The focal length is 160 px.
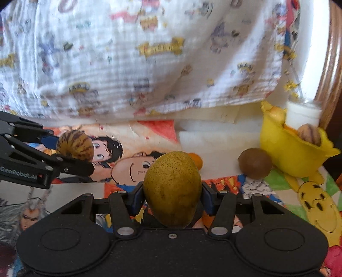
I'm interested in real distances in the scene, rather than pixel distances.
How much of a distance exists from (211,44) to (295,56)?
0.890 feet

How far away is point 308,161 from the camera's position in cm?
21.5

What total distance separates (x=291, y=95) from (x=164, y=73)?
0.871ft

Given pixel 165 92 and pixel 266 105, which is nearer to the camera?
pixel 165 92

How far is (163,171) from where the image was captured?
11.5 centimetres

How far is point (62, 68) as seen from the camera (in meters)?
0.181

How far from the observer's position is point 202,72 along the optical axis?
0.266 meters

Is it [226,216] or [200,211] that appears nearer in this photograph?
[226,216]

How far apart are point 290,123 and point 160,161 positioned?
277 millimetres

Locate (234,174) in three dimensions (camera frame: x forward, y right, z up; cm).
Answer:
(25.9, 10.6, -4.9)

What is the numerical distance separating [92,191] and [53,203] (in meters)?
0.059

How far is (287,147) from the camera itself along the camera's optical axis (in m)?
0.236

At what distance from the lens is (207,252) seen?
4.5cm

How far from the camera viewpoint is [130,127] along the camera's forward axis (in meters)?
0.309

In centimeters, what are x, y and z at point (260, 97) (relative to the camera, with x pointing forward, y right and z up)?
(31.9, 20.3, 11.4)

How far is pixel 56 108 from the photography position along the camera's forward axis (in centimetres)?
21.6

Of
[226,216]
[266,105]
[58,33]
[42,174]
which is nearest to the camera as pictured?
[226,216]
